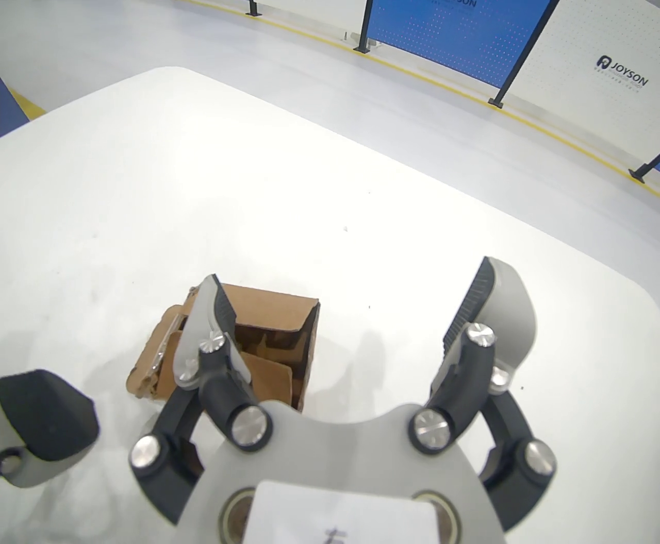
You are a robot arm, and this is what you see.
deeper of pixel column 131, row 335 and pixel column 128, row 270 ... Pixel column 128, row 270.
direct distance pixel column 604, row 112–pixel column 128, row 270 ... 10.9 feet.
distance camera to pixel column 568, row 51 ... 6.0 feet.
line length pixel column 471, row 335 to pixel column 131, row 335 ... 0.9 feet.
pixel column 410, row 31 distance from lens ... 7.5 feet.
